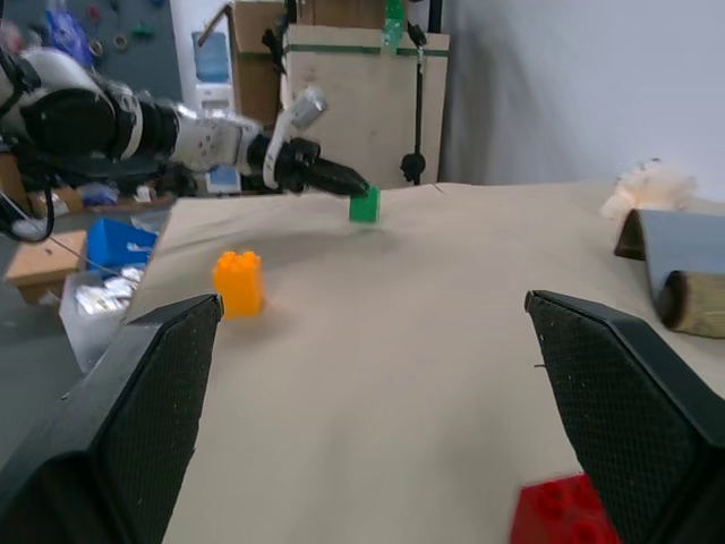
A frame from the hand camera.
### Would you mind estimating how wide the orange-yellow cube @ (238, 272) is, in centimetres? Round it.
About 4 centimetres.

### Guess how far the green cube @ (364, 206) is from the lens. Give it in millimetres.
About 528 millimetres.

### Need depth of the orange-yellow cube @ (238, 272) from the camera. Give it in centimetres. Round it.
About 33 centimetres.

